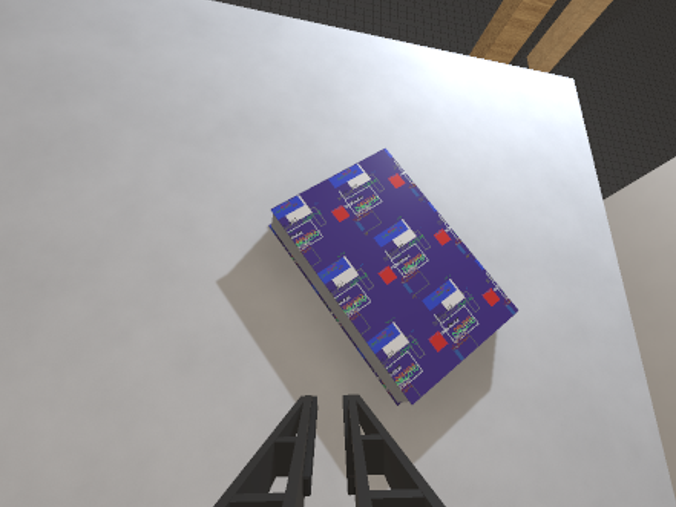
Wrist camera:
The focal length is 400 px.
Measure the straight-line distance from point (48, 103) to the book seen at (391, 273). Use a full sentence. distance from point (48, 103) to the book seen at (391, 273) is roughly 31.1 cm
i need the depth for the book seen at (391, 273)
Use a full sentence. Judging by eye, the book seen at (391, 273) is 30.4 cm from the camera.
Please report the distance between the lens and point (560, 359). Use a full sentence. Point (560, 359) lies at roughly 34.0 cm from the camera.
